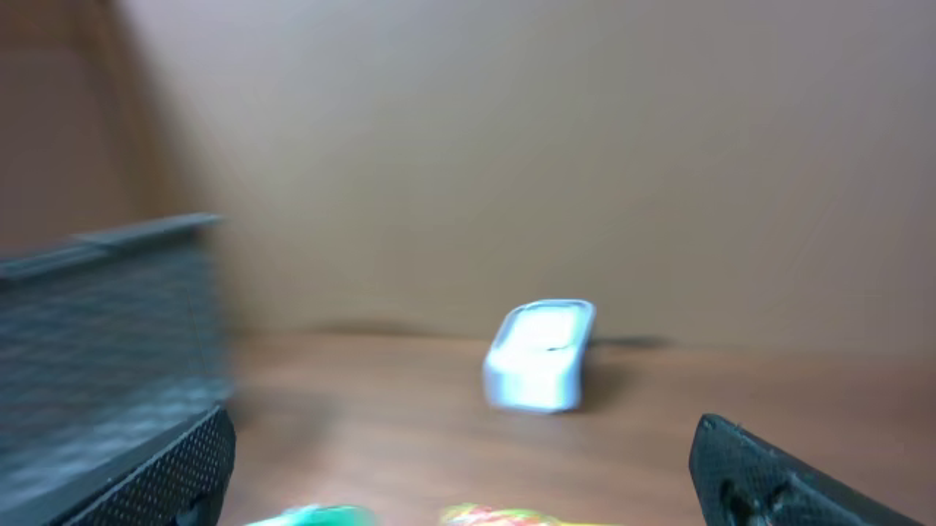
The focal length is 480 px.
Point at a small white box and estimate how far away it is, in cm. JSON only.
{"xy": [541, 342], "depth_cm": 55.0}
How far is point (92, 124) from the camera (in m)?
0.889
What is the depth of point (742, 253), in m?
0.554
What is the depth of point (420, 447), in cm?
50.9
